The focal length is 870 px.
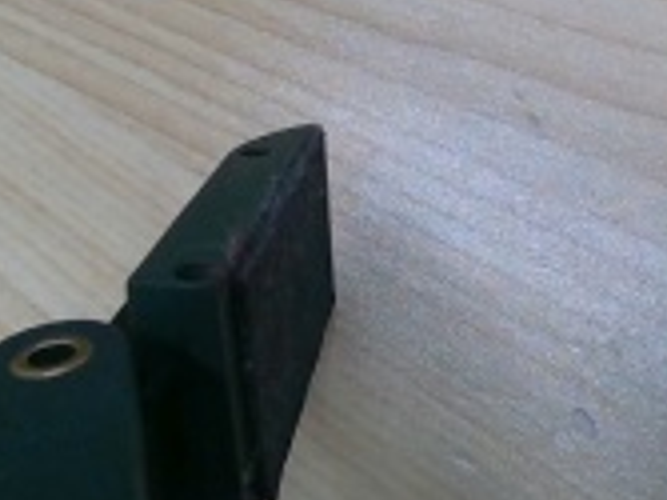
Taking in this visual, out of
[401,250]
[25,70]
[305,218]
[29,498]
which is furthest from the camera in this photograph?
[25,70]

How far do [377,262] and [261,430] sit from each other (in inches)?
1.63

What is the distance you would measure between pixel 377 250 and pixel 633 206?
3.4 cm

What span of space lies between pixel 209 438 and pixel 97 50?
0.079 metres

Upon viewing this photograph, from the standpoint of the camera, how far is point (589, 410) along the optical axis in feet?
0.335

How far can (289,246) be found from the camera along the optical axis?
83mm

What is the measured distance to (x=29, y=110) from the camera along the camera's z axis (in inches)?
5.17

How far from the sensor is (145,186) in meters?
0.123

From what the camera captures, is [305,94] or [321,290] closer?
[321,290]

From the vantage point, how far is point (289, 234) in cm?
8.3

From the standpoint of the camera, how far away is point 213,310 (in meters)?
0.069

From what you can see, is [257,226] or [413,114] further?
[413,114]

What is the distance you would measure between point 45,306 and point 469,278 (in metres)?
0.054

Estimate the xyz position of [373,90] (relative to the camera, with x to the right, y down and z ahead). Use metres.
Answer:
(0.006, -0.023, 0.124)

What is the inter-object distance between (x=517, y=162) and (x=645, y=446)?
4.0 cm

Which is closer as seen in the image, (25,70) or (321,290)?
(321,290)

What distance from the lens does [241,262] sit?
72mm

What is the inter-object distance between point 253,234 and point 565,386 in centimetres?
4.8

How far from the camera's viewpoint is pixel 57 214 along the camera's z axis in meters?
0.124

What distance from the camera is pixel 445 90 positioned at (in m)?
0.122

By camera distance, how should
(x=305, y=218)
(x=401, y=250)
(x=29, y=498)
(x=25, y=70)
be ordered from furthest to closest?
(x=25, y=70) > (x=401, y=250) > (x=305, y=218) > (x=29, y=498)

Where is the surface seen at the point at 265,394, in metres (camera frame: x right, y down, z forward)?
(-0.005, 0.012, 0.076)

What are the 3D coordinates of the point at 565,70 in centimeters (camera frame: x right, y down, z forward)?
(3.3, -2.6, 12.1)
